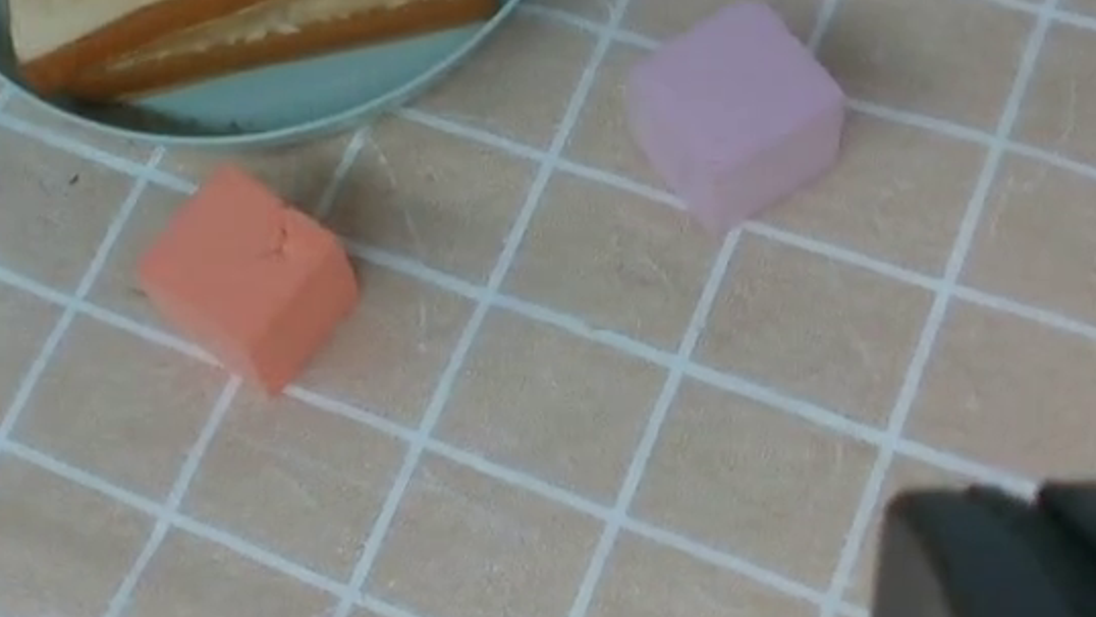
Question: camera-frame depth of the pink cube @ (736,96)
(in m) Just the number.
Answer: 0.417

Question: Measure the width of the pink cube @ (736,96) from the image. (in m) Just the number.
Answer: 0.044

